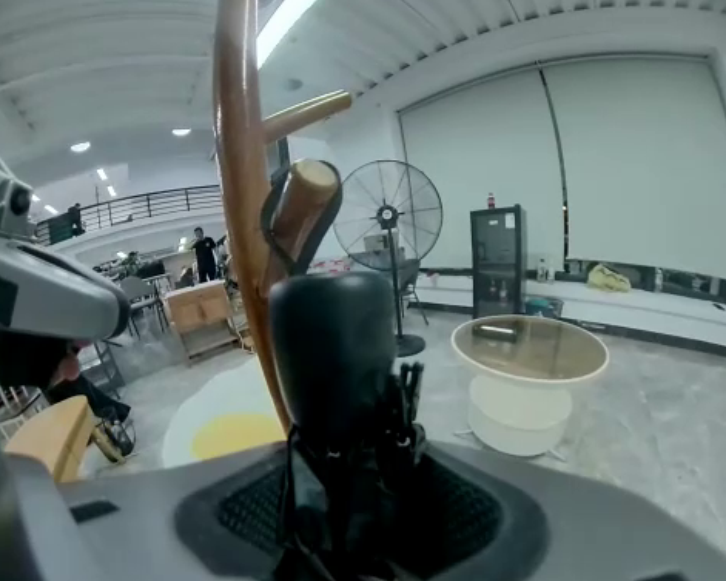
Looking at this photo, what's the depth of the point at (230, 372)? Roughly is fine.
114cm
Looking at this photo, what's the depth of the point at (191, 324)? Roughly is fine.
203cm
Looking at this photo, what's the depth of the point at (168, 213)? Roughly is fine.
625cm
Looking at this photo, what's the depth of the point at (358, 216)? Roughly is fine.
168cm
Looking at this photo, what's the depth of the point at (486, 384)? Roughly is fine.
69cm
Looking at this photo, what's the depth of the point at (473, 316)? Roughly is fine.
190cm
